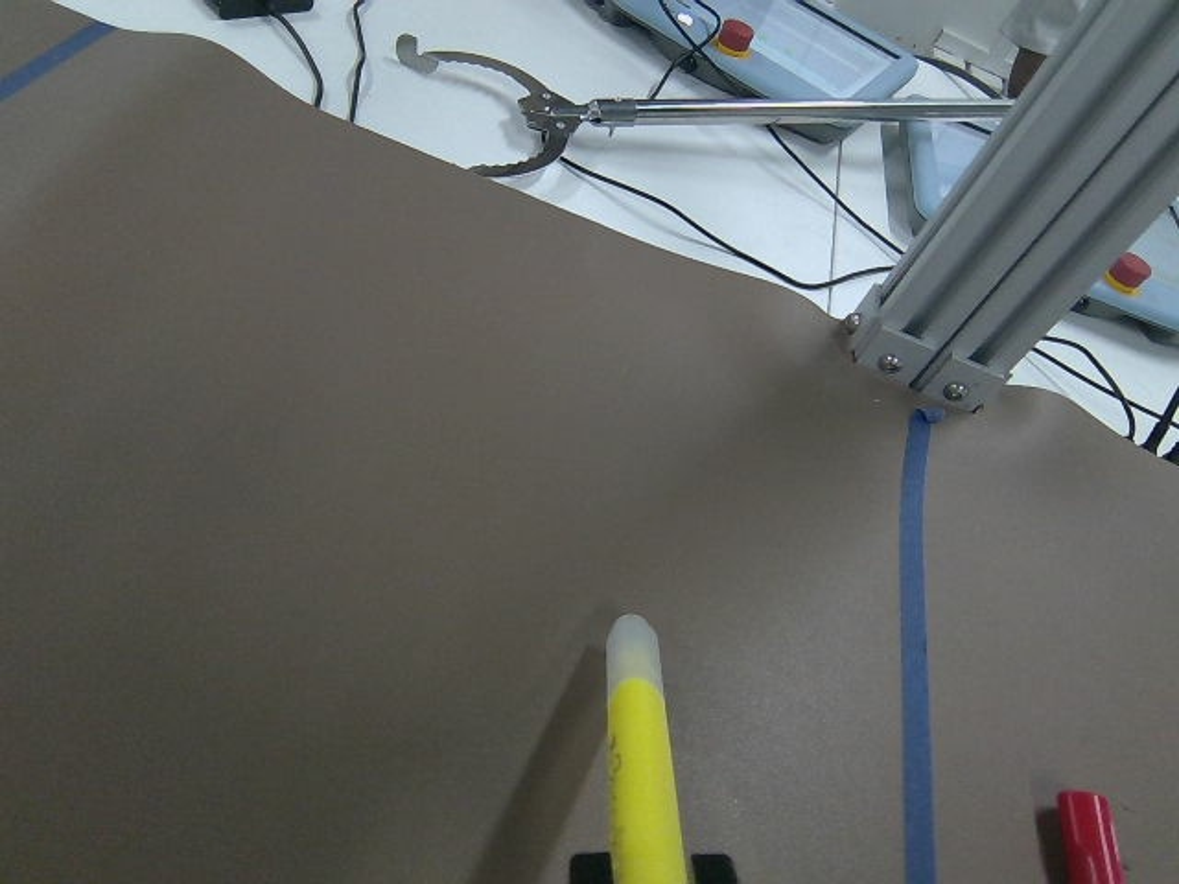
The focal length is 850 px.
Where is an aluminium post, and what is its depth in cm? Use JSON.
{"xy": [1004, 220], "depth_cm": 32.6}
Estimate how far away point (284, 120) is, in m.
0.375
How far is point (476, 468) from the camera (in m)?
0.291
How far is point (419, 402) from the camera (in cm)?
30.2
